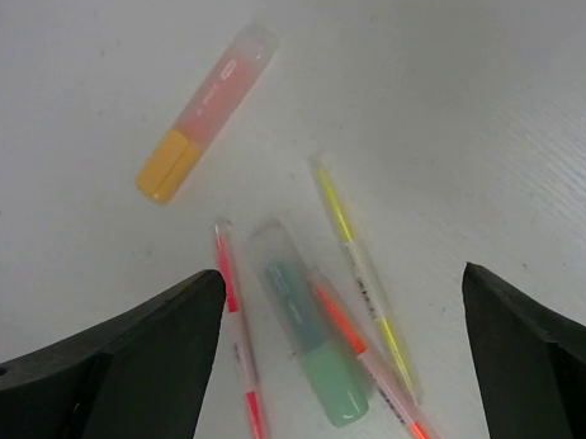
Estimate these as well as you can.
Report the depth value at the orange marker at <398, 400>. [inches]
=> 11.2 inches.
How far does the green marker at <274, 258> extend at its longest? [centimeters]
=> 12.2 centimeters.
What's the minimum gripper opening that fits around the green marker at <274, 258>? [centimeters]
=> 2.5 centimeters.
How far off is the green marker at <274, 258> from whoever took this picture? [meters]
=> 0.297 meters.
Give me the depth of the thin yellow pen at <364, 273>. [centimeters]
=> 28.8 centimeters.
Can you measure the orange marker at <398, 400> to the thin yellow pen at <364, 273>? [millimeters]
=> 75 millimeters.
